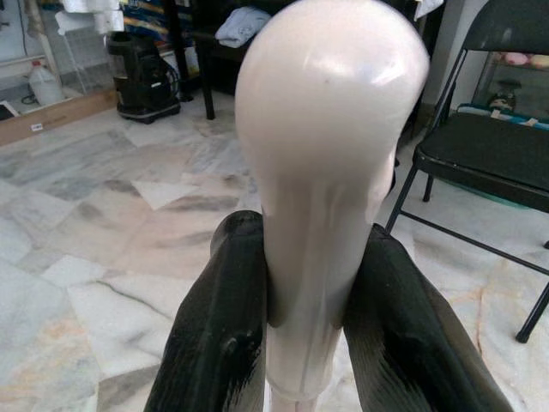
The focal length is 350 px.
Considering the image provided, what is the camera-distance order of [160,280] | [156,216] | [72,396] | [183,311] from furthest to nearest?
[156,216] > [160,280] > [72,396] > [183,311]

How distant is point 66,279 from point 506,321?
125.5 cm

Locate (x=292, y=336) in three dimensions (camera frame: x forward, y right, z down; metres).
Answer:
(0.085, 0.004, 0.032)

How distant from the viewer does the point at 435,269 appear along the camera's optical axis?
106.5 centimetres

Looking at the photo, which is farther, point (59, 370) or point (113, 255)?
point (113, 255)

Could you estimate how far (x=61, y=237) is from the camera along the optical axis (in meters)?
1.196

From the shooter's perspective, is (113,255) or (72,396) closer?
(72,396)

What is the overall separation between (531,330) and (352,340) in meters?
1.042

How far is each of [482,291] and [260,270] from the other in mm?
1129

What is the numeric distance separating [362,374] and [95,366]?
973 millimetres

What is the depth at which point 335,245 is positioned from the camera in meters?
0.064

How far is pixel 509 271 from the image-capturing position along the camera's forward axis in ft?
3.465

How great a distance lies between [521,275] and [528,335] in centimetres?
23.8

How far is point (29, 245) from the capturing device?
3.822 ft

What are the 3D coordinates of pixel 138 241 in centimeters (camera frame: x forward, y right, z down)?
(117.5, -46.4, 12.6)

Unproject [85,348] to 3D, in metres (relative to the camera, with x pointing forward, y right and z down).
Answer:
(0.884, -0.485, 0.366)

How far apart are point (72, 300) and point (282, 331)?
1.106m

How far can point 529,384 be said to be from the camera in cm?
80.3

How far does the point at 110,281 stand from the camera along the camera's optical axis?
1.044 metres

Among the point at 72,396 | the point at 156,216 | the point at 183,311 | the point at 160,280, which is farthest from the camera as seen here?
the point at 156,216

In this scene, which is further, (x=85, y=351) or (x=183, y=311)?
(x=85, y=351)

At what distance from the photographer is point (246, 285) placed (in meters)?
0.064

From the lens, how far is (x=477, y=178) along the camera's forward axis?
0.784 metres
